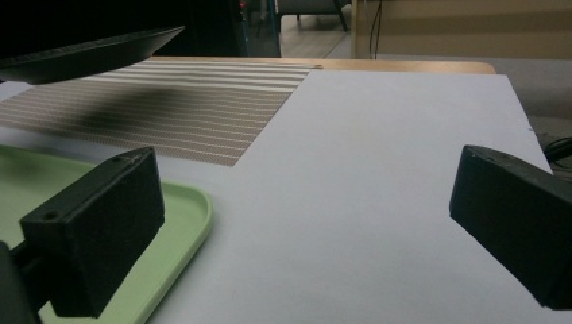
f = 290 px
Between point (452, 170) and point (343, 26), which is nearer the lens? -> point (452, 170)
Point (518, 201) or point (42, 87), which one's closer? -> point (518, 201)
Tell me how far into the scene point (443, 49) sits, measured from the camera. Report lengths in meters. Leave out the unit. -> 1.355
